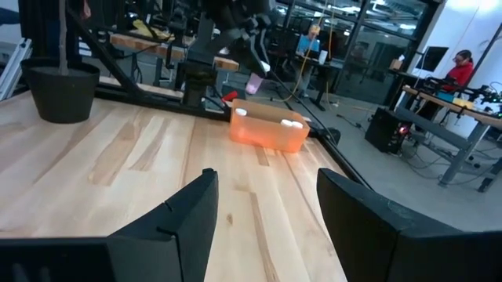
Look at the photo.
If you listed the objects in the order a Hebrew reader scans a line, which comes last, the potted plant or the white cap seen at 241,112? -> the potted plant
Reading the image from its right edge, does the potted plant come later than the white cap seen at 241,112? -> yes
